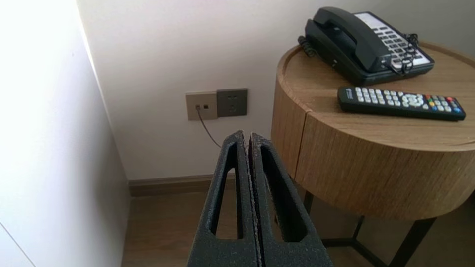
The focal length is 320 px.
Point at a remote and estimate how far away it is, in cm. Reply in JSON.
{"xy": [369, 100], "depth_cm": 49.4}
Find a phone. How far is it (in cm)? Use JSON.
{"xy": [375, 54], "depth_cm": 52.8}
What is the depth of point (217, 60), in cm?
82.3
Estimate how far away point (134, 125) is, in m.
0.940
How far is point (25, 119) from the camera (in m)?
0.497
